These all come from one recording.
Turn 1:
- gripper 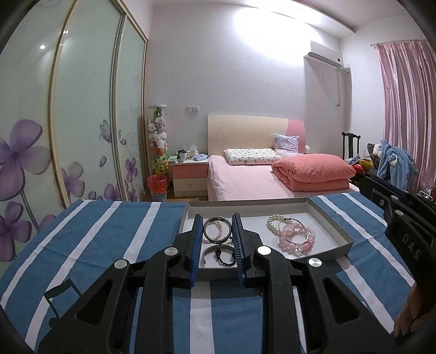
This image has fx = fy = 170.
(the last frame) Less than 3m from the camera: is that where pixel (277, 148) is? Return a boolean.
true

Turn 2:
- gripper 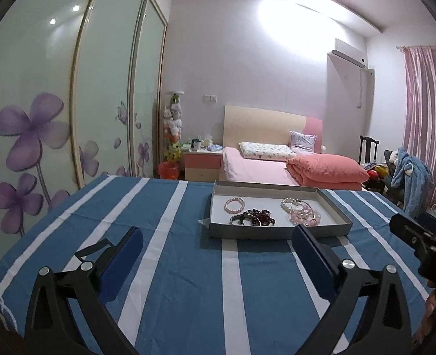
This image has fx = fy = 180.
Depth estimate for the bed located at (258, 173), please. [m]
1.59m

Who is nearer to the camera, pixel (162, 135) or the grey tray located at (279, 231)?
the grey tray located at (279, 231)

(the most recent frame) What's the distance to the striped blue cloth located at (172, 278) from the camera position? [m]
0.23m

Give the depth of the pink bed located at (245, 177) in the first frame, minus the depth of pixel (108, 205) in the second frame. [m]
1.16m

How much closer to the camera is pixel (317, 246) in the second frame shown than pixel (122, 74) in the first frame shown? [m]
1.20m

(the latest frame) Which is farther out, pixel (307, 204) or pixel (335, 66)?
pixel (335, 66)

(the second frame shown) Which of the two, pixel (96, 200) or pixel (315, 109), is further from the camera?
pixel (315, 109)

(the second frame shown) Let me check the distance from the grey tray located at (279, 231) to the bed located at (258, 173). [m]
1.31m

